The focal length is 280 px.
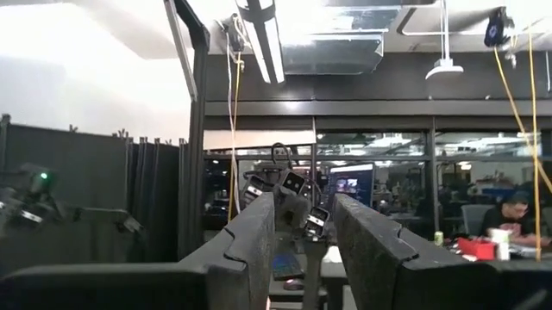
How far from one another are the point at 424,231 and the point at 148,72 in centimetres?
393.0

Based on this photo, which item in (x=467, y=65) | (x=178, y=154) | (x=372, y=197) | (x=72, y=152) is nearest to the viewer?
(x=372, y=197)

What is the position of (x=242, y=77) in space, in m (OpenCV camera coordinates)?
(-0.500, -0.990, 3.606)

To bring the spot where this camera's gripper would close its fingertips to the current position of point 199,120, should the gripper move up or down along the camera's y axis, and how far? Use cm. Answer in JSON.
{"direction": "up", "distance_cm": 12.6}

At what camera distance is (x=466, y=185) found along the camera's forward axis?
11.633ft

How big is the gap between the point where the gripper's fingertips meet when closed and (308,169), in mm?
3579

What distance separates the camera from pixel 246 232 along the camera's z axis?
7.3cm

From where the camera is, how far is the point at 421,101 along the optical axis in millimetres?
3535

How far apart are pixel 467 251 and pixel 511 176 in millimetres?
1941

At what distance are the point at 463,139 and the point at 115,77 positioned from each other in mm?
4187

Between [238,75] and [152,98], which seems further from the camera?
[238,75]

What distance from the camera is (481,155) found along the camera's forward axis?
354.5 cm

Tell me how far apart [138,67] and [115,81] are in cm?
35.8

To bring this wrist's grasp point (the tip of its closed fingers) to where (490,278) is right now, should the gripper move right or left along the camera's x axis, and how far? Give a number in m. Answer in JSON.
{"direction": "right", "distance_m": 0.017}

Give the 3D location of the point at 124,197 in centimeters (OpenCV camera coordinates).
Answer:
(-139.8, 38.4, 247.5)

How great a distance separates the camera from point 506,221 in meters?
2.913

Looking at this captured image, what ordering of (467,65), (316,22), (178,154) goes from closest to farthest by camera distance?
1. (316,22)
2. (178,154)
3. (467,65)

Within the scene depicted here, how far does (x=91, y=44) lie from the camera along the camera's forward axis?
2.786 metres

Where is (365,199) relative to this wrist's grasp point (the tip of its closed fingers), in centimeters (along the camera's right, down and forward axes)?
(39.5, 19.8, 124.6)

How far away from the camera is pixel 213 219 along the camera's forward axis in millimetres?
3524

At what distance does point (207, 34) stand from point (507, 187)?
161.07 inches

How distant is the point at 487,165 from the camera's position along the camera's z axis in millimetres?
3529

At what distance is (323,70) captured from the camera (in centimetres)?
347.7

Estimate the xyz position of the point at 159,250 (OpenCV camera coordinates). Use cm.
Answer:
(-121.8, 95.1, 276.5)

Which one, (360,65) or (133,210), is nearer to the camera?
(133,210)

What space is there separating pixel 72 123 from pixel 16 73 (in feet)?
1.926

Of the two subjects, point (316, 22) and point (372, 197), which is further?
point (316, 22)
